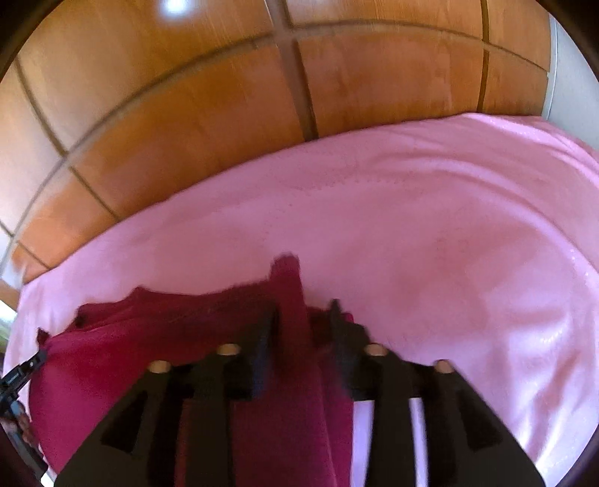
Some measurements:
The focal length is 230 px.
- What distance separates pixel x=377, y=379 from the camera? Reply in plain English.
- Close to 6.7 cm.
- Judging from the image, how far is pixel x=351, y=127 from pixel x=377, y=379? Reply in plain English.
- 35.5 cm or so.
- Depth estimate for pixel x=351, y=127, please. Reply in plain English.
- Its depth is about 32.3 cm.
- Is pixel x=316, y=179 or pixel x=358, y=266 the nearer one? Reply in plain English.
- It's pixel x=358, y=266.
